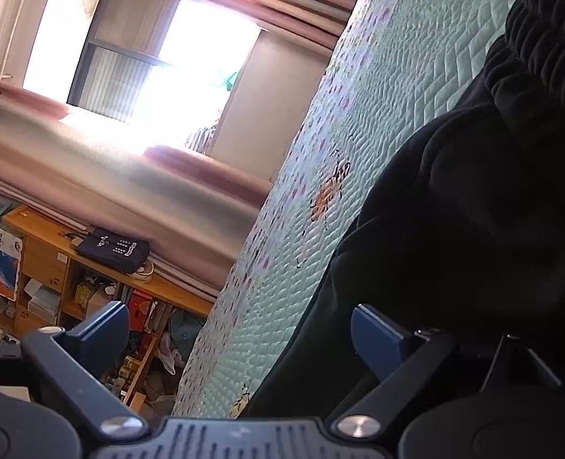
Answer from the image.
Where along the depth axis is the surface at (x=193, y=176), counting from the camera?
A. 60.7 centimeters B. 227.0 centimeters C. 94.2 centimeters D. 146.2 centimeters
B
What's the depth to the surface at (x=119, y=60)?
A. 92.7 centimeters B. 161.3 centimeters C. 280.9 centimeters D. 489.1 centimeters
C
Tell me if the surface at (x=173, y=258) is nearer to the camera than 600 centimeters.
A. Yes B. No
A
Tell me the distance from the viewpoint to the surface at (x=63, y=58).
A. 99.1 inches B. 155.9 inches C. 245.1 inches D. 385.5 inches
A
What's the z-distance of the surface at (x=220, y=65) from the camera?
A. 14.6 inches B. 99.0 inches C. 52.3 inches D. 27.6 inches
B
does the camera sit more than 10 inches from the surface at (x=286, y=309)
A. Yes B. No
A
